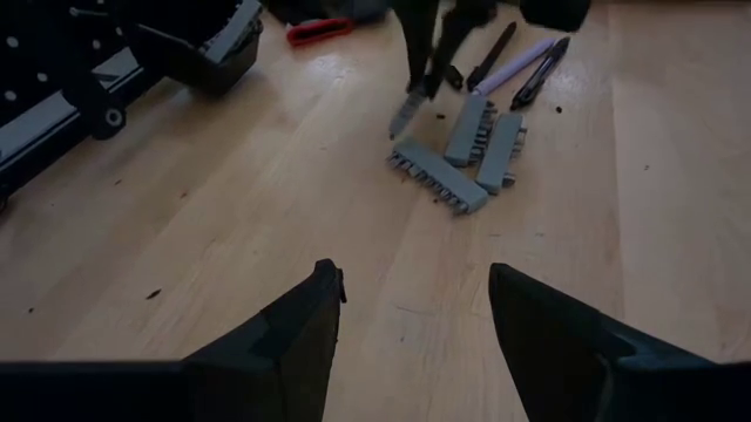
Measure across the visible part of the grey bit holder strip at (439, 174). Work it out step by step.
Actual size ≈ 2.1 cm
Opposite edges: (430, 188), (447, 164)
Size in the image = √((447 − 430)² + (188 − 164)²) = 29 px
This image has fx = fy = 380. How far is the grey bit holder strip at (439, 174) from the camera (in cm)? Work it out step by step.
Distance = focal length × actual size / size in the image = 380 × 2.1 / 29 = 27.5 cm
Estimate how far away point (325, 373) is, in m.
0.089
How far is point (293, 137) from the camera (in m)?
0.334
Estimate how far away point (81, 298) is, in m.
0.245
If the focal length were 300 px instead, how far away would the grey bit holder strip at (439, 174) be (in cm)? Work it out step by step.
Distance = focal length × actual size / size in the image = 300 × 2.1 / 29 = 21.7 cm
